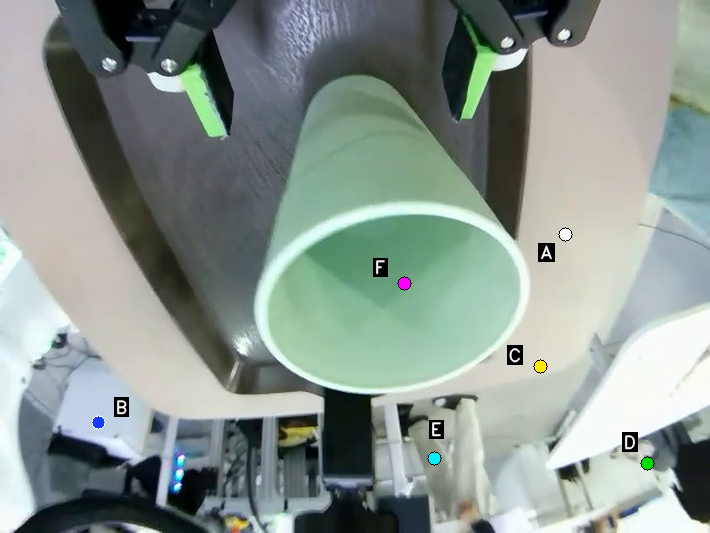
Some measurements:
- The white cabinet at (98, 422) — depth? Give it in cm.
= 157.3
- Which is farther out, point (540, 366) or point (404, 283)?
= point (540, 366)
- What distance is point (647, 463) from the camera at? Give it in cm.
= 241.3
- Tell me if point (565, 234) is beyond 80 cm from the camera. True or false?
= False.
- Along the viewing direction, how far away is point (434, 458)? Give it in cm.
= 210.4
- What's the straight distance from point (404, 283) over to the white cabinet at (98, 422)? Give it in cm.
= 204.6
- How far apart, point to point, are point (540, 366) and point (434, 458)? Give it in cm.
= 193.3
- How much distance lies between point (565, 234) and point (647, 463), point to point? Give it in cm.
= 352.5
